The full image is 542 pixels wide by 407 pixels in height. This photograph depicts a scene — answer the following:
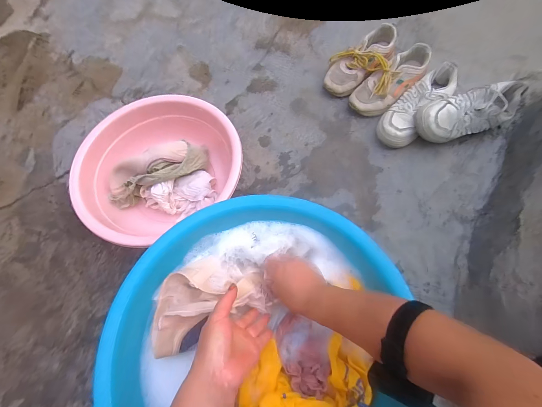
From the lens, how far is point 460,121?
0.620m

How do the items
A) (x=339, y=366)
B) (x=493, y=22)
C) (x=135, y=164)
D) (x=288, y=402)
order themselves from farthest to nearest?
(x=493, y=22) → (x=135, y=164) → (x=339, y=366) → (x=288, y=402)

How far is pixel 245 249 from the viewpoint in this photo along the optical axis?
485 millimetres

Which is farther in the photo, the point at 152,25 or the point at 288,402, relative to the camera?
the point at 152,25

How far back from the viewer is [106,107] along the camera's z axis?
0.783m

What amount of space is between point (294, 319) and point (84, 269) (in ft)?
1.587

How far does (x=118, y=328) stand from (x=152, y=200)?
0.963 ft

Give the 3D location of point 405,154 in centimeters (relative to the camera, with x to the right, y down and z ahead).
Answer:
(34.5, -12.6, 68.6)

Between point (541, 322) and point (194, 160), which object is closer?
point (541, 322)

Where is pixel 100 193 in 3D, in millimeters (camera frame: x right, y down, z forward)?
(-388, -23, 611)

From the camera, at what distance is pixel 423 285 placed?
54.9 cm

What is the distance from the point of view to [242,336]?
0.378 meters

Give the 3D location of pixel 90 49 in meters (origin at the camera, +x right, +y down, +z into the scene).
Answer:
(-0.584, -0.497, 0.866)

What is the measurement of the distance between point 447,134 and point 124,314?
75.1cm

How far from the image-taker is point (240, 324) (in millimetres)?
411

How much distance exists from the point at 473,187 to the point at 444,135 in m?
0.137

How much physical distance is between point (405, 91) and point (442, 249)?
1.333 ft

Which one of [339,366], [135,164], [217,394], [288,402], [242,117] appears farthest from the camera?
[242,117]

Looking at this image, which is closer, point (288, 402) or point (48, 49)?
point (288, 402)

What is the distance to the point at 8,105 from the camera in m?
0.795

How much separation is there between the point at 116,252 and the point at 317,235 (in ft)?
1.519

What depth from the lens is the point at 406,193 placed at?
0.640 metres

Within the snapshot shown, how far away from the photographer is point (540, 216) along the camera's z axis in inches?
17.28
